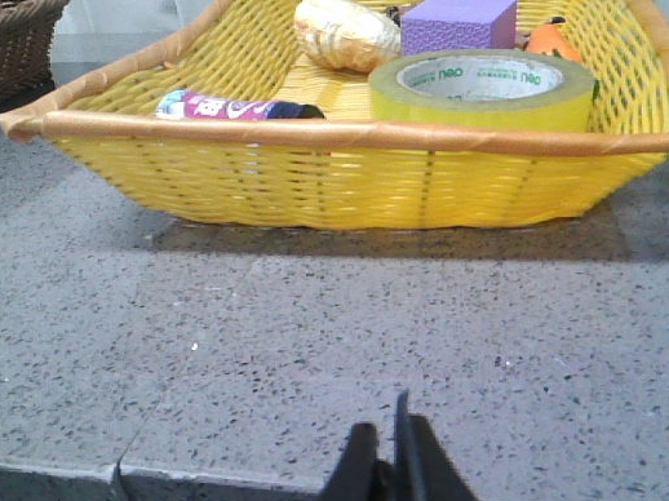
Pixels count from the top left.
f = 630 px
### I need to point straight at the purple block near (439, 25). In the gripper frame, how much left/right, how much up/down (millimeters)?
It's 32 mm right and 88 mm up.

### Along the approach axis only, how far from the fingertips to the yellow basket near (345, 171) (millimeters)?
170 mm or so.

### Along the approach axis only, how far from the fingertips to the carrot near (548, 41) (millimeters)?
346 mm or so.

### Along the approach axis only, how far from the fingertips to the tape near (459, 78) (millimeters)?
281 mm or so.

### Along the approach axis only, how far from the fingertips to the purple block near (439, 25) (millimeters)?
334 mm or so.

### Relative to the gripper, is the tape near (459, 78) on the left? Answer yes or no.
no

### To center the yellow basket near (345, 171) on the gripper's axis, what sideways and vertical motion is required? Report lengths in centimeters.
It's 1.9 cm left and 2.6 cm up.

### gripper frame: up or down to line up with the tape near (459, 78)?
To aim directly at the tape near (459, 78), the end effector must shift, in its own frame, up.

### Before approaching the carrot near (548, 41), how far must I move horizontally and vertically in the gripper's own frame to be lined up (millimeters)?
The gripper should go 103 mm right and 79 mm up.

